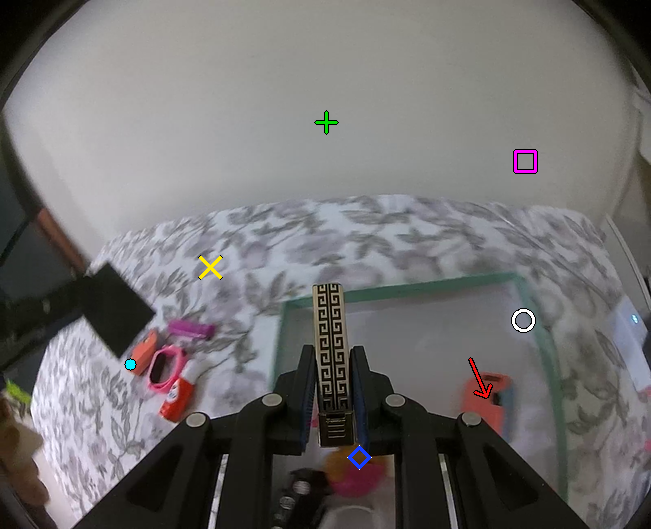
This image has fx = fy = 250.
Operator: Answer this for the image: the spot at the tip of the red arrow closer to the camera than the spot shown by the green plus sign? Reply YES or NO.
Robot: YES
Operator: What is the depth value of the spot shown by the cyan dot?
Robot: I'd estimate 23.7 cm.
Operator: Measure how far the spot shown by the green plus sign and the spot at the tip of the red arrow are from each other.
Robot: Straight line: 36.6 cm.
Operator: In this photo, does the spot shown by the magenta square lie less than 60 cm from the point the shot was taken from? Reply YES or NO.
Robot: YES
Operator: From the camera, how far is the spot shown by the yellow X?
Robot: Roughly 33.8 cm.
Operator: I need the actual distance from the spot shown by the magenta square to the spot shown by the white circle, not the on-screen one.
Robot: The distance is about 24.8 cm.
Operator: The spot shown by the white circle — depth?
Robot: Approximately 18.2 cm.
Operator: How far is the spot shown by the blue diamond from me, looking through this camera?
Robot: About 13.3 cm from the camera.
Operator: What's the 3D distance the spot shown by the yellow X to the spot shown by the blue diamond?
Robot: Just about 31.3 cm.
